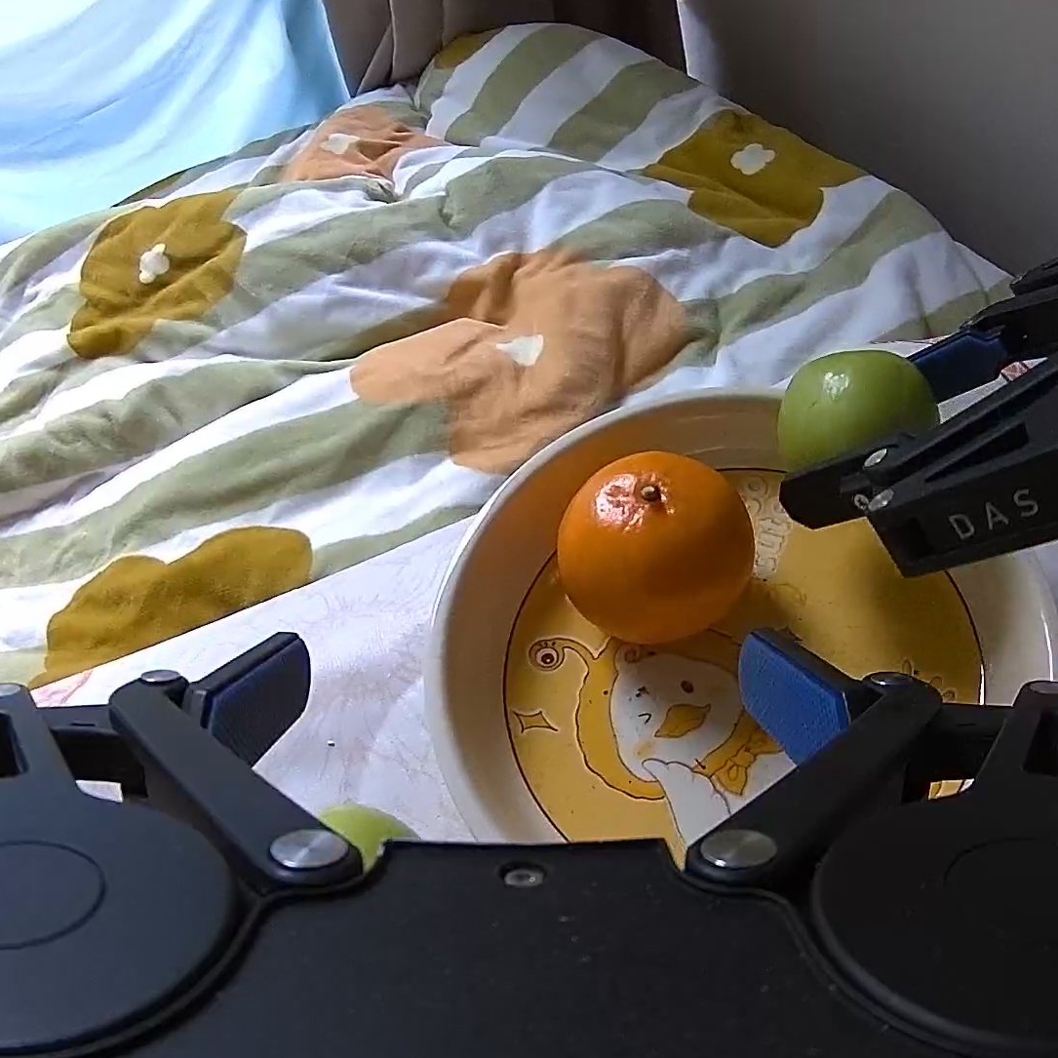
<question>Is it untrue that the orange at (655, 547) is not left of the green apple? Answer in JSON.</question>
<answer>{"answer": "yes"}</answer>
<question>Horizontally speaking, is the orange at (655, 547) between the green apple and the left edge of the image? Answer in JSON.</question>
<answer>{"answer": "yes"}</answer>
